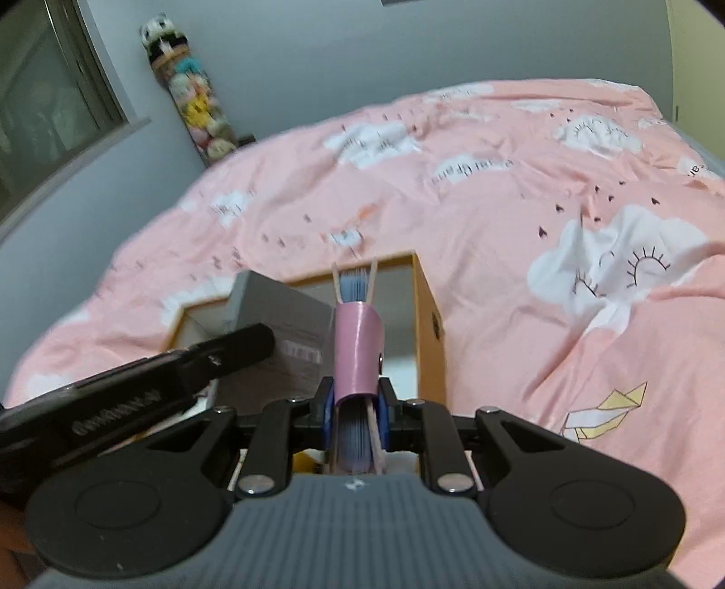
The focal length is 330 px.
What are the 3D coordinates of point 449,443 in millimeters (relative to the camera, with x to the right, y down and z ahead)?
(23, 33, 71)

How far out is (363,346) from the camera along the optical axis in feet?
0.397

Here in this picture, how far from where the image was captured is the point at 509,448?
0.218 ft

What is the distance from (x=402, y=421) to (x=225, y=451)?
50mm

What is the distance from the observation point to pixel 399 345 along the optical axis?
312 millimetres

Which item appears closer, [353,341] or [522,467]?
[522,467]

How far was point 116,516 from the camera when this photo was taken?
3.9 cm

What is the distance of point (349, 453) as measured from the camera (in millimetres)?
107

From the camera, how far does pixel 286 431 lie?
7.8cm

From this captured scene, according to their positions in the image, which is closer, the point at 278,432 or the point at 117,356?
the point at 278,432

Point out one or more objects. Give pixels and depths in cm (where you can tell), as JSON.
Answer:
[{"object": "pink notebook", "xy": [357, 349], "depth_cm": 12.0}, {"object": "grey box", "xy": [281, 321]}, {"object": "container", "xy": [428, 317]}, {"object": "window", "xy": [45, 104]}]

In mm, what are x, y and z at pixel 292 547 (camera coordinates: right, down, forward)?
(-8, 37, 40)

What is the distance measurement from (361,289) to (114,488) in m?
0.116

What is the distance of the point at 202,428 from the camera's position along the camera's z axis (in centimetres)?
7.9

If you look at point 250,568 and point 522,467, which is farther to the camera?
point 522,467

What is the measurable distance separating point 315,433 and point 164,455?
43 mm

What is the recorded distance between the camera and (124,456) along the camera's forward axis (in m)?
0.055

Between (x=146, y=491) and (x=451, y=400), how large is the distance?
25.3 centimetres
